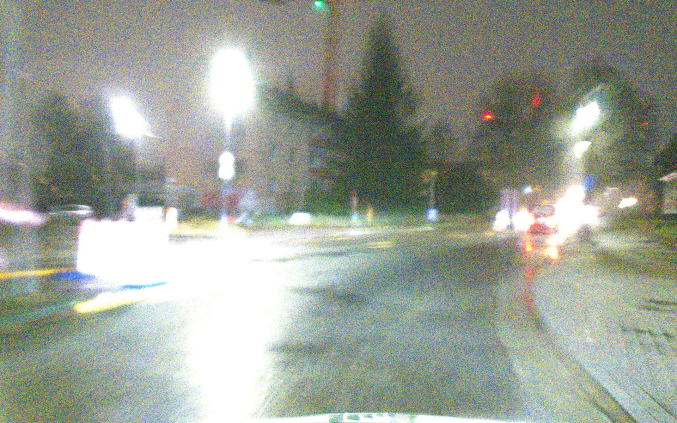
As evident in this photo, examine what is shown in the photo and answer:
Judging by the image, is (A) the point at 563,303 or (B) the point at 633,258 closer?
(A) the point at 563,303

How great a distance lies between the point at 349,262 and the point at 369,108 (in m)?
39.3

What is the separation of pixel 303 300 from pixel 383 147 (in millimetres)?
45052

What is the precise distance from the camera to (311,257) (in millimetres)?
15586

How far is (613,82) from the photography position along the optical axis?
123ft

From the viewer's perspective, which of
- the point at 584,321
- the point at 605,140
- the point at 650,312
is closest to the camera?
the point at 584,321

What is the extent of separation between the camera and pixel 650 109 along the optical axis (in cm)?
3580

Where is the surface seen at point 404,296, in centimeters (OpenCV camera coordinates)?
(99, 139, 932)

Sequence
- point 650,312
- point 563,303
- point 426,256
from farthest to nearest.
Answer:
point 426,256 → point 563,303 → point 650,312

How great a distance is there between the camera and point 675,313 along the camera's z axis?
8408 mm

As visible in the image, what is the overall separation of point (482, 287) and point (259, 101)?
3788 cm

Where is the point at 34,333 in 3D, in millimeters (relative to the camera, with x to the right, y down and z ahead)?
(-3347, 1296, 6163)

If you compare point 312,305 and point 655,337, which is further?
point 312,305

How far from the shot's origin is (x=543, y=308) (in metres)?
8.88

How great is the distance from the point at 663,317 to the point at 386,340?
14.5 feet

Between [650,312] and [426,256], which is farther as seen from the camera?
[426,256]

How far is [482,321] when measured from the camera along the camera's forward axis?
24.4 feet

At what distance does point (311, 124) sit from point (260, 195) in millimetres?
11011

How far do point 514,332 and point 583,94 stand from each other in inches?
1377

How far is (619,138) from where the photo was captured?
35723 millimetres

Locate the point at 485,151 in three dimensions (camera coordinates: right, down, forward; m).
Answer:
(15.64, -5.92, 62.81)

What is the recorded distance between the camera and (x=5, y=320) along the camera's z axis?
6.26 meters

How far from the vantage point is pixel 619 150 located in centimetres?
3509
